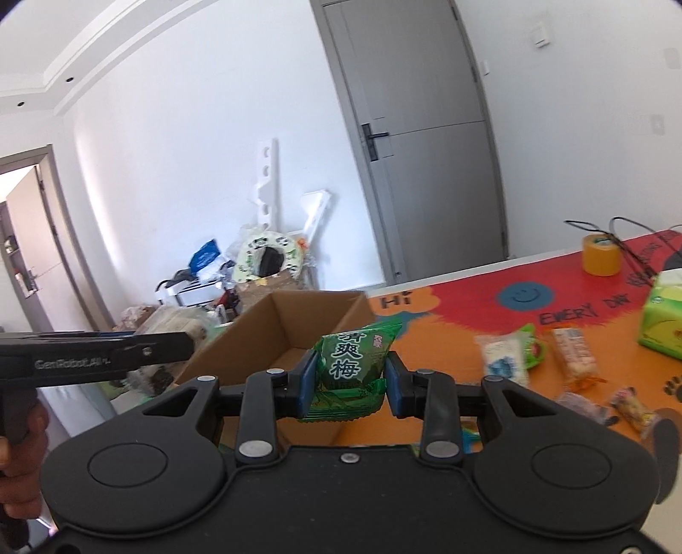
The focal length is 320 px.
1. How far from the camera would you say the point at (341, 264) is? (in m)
2.11 m
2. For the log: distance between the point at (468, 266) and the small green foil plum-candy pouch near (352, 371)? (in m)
2.10 m
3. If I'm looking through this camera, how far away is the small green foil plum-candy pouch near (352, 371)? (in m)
0.12 m
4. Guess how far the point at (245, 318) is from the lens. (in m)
0.41 m
